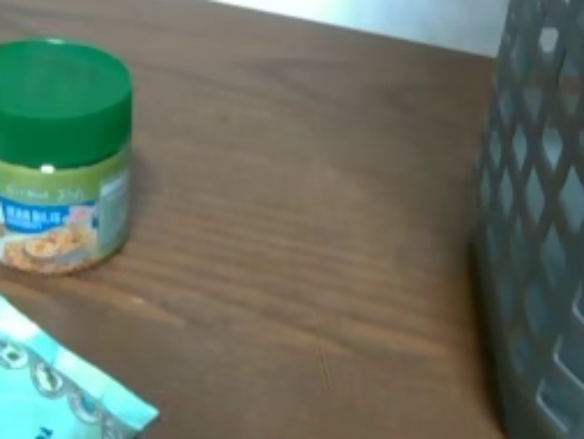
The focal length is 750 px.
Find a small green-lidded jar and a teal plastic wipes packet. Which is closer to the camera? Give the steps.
Small green-lidded jar: pixel (47, 86), depth: about 29.7 cm
Teal plastic wipes packet: pixel (35, 419), depth: about 22.4 cm
Comparison: 22.4 < 29.7
Closer: teal plastic wipes packet
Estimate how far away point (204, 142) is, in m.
0.441
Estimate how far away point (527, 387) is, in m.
0.273
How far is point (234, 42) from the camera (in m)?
0.551
